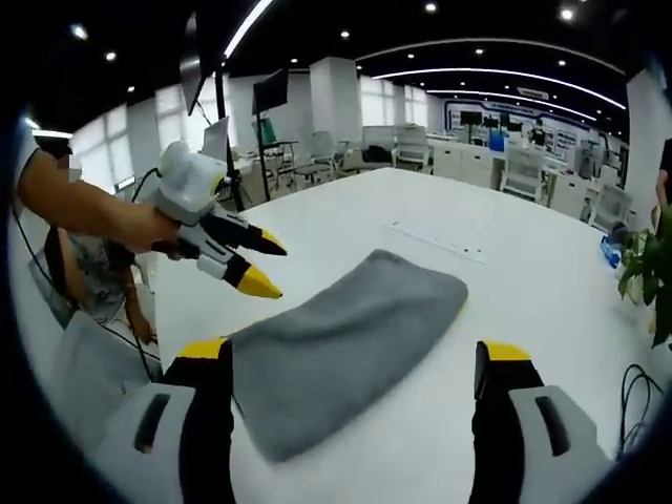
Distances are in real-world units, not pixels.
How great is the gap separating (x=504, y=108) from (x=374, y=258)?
24.614 feet

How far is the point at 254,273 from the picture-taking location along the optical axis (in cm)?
22.1

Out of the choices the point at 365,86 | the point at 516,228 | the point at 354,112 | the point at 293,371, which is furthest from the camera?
the point at 365,86

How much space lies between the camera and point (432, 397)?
19.2 centimetres

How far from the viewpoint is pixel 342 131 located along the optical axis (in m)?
4.148

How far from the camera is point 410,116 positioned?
233.36 inches

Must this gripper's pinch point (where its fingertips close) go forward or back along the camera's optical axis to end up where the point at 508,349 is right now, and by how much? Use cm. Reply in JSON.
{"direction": "back", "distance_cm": 5.4}

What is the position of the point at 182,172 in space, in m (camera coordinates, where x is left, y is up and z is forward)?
(0.164, 0.071, 0.166)

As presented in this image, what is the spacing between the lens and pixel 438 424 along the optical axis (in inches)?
6.34

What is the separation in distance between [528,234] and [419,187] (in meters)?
0.476

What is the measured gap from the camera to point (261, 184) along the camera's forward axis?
2234 mm

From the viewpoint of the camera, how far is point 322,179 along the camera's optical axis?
352.7cm

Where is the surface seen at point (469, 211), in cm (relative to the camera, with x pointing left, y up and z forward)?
(-38.4, 10.3, 62.1)

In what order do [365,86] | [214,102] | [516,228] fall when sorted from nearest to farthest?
[516,228]
[214,102]
[365,86]

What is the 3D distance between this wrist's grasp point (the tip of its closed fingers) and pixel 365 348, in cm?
13.8

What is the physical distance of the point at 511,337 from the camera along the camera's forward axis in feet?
0.773

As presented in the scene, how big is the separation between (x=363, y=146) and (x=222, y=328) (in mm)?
2973

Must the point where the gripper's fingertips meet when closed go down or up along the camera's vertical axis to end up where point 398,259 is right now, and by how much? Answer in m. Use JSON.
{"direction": "up", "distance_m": 0.027}

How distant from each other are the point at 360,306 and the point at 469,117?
6211 millimetres

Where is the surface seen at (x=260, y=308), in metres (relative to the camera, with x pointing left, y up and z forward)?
(0.143, -0.105, 0.335)

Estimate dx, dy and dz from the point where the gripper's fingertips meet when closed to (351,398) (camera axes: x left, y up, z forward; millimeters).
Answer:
(8, -114, 74)

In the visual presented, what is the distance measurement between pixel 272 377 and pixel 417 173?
109.1 centimetres

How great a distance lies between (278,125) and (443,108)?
5352 millimetres

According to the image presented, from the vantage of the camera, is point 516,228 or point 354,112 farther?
point 354,112

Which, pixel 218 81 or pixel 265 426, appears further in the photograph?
pixel 218 81

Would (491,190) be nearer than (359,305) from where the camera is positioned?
No

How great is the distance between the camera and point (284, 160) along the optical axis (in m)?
2.298
